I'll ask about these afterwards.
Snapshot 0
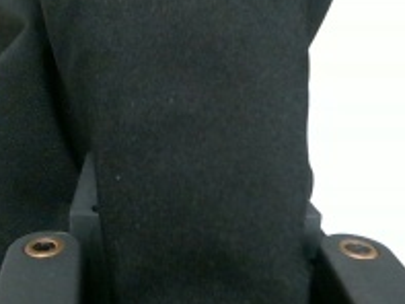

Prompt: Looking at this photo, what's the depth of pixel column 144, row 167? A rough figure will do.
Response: 72mm.

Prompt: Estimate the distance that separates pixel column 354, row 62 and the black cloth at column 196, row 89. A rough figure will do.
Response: Roughly 138mm.

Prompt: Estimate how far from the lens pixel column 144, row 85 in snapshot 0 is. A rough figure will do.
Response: 75mm or so.

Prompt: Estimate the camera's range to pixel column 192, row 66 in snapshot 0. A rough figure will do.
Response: The depth is 74mm.

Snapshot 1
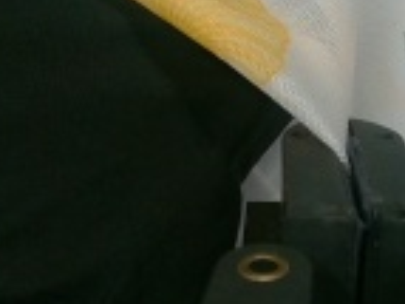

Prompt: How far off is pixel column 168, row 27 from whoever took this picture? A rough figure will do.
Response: About 166mm from the camera.

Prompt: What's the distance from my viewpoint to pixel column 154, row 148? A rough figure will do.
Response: The camera is 159mm from pixel column 154, row 148.

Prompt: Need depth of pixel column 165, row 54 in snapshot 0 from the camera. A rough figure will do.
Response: The camera is 75mm from pixel column 165, row 54 in snapshot 0.

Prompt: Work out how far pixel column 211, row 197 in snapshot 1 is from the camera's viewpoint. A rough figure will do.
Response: Looks like 155mm.

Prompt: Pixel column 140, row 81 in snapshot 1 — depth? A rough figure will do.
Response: Estimated at 164mm.

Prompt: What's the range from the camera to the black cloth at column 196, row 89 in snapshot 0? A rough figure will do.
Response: Roughly 73mm from the viewpoint.

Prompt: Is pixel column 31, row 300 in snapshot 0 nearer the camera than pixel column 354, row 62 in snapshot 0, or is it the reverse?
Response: Pixel column 31, row 300 in snapshot 0 sits closer.

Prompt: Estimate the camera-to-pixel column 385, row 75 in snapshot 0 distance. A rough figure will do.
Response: That's 195mm.

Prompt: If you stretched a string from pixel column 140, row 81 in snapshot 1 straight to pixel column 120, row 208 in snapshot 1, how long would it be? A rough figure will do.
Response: approx 35mm

